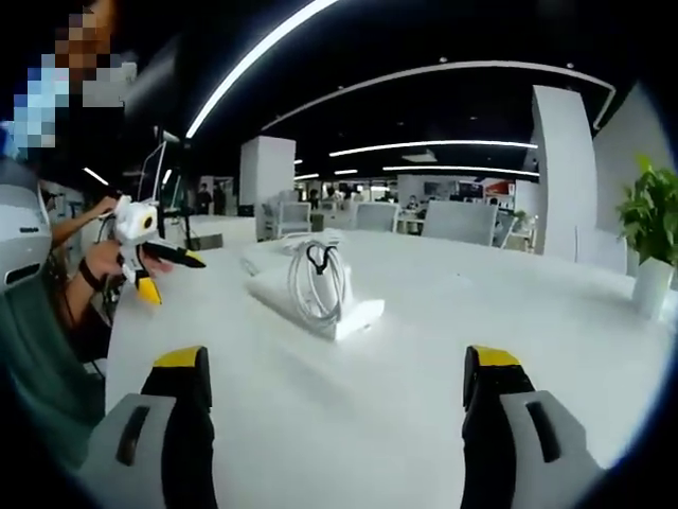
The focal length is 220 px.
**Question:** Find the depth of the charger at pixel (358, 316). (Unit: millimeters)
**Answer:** 250

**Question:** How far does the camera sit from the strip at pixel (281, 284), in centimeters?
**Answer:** 33.8

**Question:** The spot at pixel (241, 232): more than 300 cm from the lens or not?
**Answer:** Nope.

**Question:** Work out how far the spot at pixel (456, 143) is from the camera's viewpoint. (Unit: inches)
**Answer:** 148.1

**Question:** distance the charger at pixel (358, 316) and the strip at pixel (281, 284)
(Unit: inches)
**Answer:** 5.7

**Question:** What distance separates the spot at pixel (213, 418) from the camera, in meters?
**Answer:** 0.116

